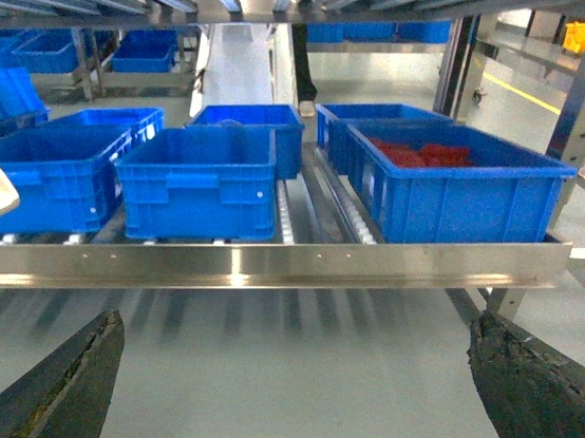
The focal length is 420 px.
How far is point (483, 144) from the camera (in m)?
1.028
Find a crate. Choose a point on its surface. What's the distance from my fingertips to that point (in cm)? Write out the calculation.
Where the fingertips would meet: at (292, 327), depth ≈ 10.1 cm
Crate: at (199, 182), depth ≈ 88.0 cm
Forward = object depth - fingertip depth = 88.0 - 10.1 = 77.9 cm
Right of the fingertips ≈ -12.4 cm
Down from the fingertips ≈ -12.6 cm
Distance = √(forward² + right² + down²) = √(77.9² + (-12.4)² + (-12.6)²) = 79.9 cm
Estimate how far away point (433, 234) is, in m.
0.839
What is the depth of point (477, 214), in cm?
81.8
